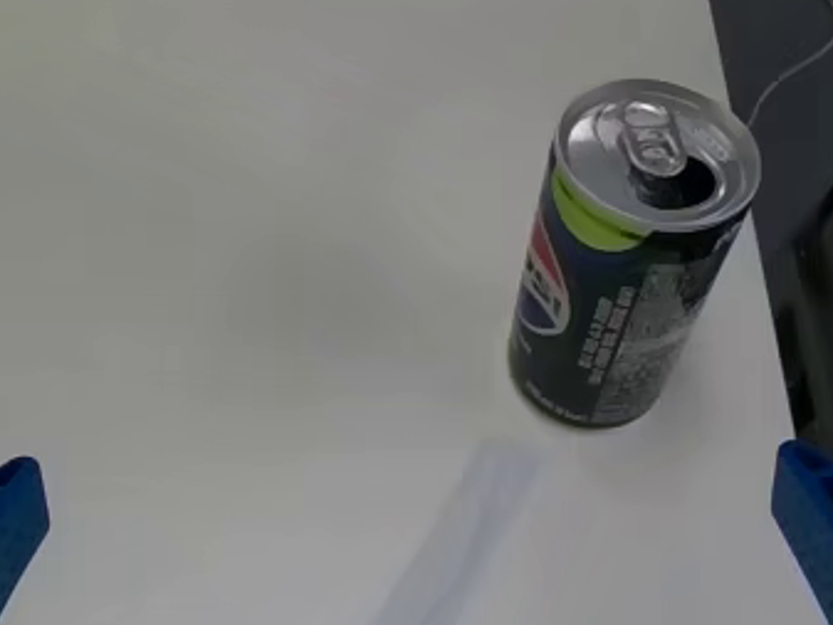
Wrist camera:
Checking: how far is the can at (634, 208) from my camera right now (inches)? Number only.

9.2

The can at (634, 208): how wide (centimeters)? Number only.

4.9

